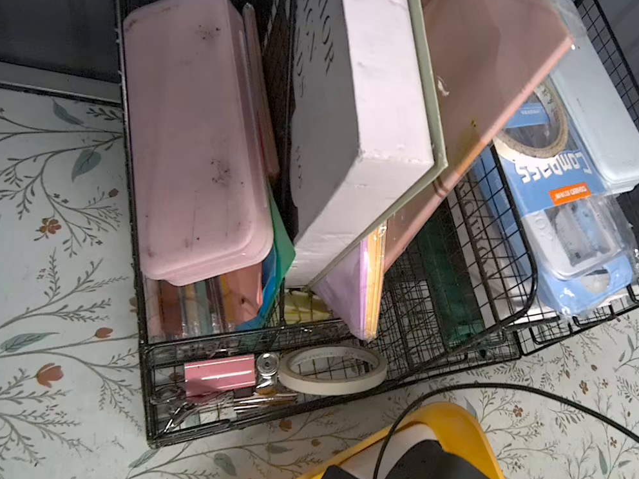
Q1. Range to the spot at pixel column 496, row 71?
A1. 8.3 inches

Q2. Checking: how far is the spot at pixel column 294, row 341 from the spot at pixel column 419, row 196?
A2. 7.4 inches

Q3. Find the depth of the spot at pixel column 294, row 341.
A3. 15.4 inches

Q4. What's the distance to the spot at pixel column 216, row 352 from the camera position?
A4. 14.1 inches

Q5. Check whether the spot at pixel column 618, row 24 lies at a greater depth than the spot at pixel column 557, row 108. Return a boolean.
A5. True

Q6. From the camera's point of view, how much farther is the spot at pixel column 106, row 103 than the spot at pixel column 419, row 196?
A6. 8.8 inches

